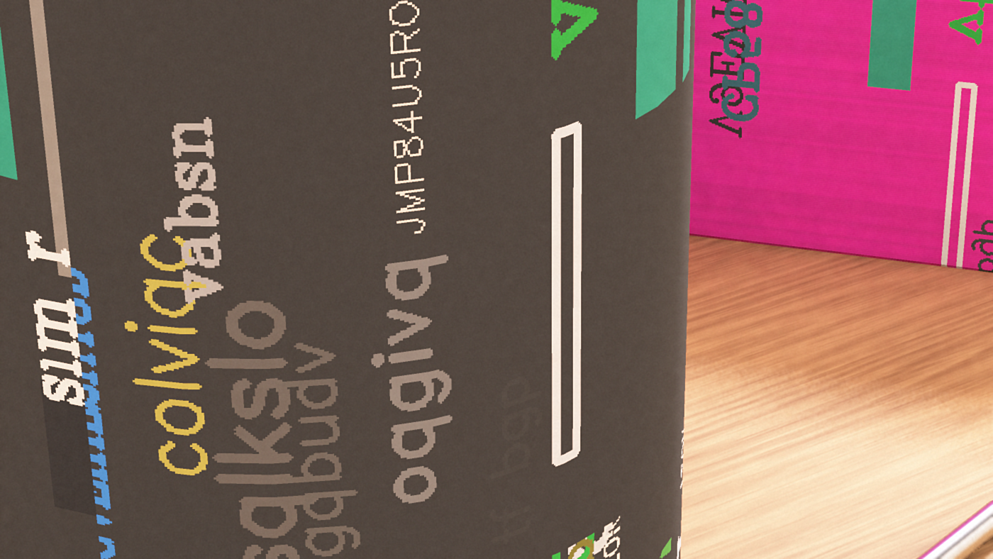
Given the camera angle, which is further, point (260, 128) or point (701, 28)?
point (701, 28)

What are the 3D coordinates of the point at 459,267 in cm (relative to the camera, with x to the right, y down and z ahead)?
(-0.3, -0.1, 19.8)

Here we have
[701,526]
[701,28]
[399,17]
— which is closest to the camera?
[399,17]

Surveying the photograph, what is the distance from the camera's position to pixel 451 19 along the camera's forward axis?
188mm

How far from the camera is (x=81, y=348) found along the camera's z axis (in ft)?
0.656

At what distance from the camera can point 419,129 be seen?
0.625ft

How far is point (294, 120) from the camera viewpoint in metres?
0.187

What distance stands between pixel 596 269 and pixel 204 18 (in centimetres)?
4.8

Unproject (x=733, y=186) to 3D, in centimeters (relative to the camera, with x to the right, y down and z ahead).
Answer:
(4.8, -1.9, 43.3)

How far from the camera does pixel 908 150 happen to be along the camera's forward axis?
418mm

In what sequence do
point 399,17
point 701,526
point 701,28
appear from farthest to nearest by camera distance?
point 701,28, point 701,526, point 399,17

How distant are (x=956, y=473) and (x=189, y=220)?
7.63 inches

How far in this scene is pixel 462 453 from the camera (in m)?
0.206

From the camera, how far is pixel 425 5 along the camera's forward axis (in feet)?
0.611

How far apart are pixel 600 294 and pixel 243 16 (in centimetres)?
4.9

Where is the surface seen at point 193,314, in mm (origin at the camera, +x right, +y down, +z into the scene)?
(-28, 3, 195)

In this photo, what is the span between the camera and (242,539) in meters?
0.205

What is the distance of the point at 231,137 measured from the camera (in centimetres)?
18.8

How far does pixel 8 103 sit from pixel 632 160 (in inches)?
2.36

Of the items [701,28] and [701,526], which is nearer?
[701,526]

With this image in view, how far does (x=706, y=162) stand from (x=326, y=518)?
24.1cm

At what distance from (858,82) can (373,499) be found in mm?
235
